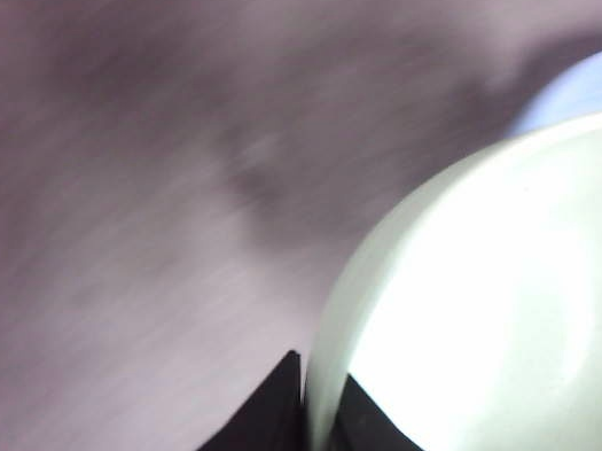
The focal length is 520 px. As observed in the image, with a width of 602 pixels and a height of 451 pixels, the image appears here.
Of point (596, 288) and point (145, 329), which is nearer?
point (596, 288)

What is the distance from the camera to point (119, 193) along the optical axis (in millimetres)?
210

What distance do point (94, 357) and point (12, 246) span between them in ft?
0.17

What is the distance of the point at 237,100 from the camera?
0.22 m

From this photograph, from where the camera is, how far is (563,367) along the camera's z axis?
15.8 cm

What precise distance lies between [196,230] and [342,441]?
14.7cm

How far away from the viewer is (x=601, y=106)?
0.26 meters

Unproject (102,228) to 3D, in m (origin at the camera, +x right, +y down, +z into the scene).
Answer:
(-0.079, 0.001, 0.209)

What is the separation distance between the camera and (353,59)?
23.1 cm

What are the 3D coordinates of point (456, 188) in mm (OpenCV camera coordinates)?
(29, -7, 96)

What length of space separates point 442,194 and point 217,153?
13.8cm

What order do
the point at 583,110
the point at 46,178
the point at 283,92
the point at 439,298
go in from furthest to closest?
the point at 583,110
the point at 283,92
the point at 46,178
the point at 439,298

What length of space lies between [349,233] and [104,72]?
0.12m

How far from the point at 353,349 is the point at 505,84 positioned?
0.20m

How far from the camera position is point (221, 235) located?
220mm

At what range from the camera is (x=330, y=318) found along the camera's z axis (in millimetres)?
109

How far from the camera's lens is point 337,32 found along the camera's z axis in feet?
0.75

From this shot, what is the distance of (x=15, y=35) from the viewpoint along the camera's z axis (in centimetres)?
19.8

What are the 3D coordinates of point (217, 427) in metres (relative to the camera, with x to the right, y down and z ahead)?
(-0.036, 0.087, 0.223)

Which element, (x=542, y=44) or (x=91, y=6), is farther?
(x=542, y=44)

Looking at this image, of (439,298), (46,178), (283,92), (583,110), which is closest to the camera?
(439,298)

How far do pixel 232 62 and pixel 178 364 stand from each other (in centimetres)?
12.8

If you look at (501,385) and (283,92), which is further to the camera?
(283,92)
